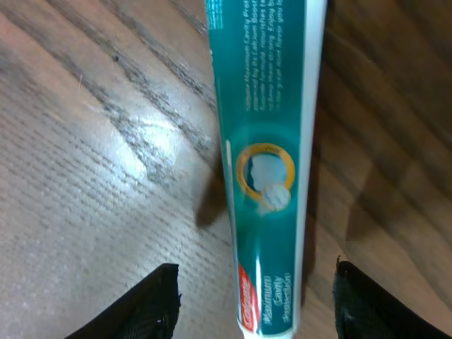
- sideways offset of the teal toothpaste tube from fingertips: Right: 4 millimetres.
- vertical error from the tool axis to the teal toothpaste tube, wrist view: Up: 70 millimetres.
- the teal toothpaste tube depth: 67 millimetres.
